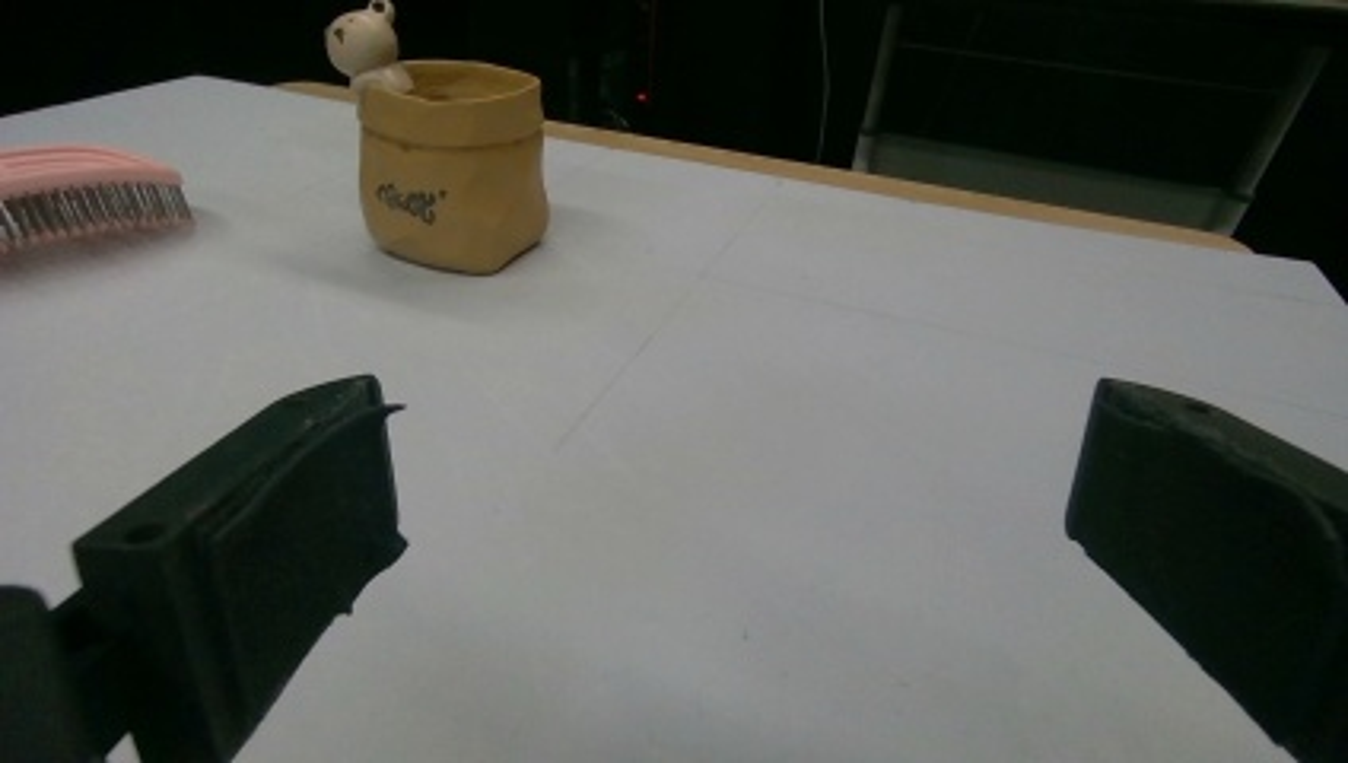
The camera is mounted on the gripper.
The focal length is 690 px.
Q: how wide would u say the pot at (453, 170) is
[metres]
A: 0.078 metres
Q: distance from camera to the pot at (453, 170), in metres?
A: 0.285 metres
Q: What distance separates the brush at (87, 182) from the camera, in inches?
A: 12.1 inches
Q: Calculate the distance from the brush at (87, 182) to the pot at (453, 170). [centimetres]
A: 17.4 centimetres
